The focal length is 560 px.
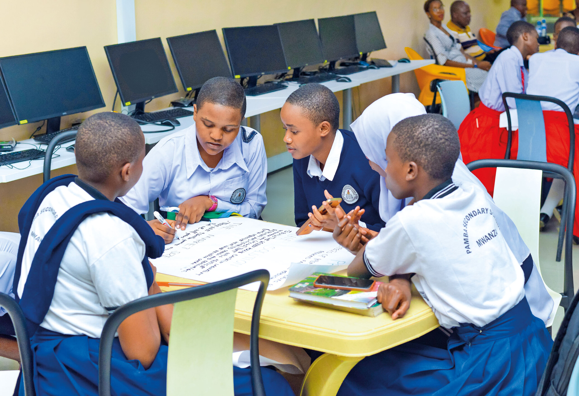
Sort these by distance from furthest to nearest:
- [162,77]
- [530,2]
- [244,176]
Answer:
[530,2] → [162,77] → [244,176]

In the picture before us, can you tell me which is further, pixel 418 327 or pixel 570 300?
pixel 570 300

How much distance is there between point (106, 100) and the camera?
129 inches

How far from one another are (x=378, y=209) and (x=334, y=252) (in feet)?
1.28

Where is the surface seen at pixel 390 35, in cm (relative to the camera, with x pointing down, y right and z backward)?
(-182, 113, -630)

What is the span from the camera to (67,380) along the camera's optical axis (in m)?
1.10

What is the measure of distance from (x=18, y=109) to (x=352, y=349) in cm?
216

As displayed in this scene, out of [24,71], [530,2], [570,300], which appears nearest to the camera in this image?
[570,300]

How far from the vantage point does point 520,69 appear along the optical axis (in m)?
3.92

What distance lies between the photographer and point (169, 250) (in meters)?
1.58

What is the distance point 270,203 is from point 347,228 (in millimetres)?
2536

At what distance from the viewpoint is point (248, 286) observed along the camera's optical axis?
1.31 meters

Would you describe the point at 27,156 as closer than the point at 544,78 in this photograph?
Yes

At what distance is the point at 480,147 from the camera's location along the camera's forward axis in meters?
3.72

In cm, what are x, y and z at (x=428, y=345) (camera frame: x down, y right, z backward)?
(37, 34, -139)

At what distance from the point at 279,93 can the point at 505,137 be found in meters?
1.51

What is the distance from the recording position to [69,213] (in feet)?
3.43

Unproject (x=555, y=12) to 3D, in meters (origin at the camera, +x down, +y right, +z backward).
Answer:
(-2.99, 4.29, -9.08)

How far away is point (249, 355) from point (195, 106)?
1.06 metres

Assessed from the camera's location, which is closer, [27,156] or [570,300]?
[570,300]

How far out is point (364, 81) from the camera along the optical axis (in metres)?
4.52

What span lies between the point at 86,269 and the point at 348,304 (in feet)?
1.70

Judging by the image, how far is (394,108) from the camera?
5.13 ft
